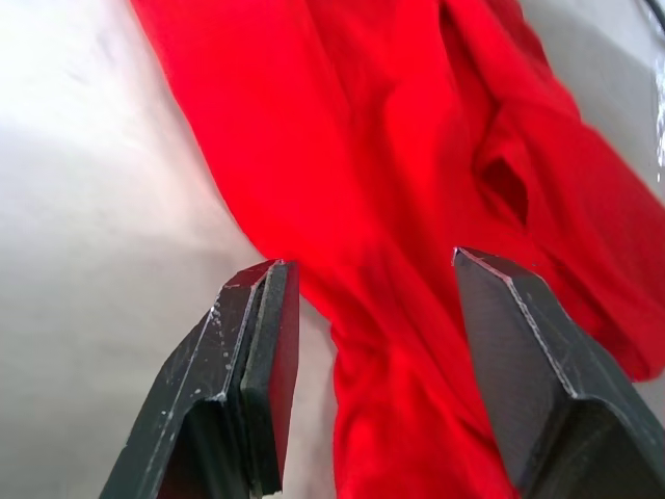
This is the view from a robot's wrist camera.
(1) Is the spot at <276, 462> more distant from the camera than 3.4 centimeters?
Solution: Yes
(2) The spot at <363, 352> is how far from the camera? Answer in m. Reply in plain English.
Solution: The spot at <363, 352> appears at a camera distance of 0.127 meters.
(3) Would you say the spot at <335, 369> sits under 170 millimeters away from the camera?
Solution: Yes
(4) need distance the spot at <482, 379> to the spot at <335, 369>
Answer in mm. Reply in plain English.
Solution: As the crow flies, the spot at <482, 379> to the spot at <335, 369> is 54 millimeters.
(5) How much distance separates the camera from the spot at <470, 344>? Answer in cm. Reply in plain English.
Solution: The spot at <470, 344> sits 9.3 centimeters from the camera.
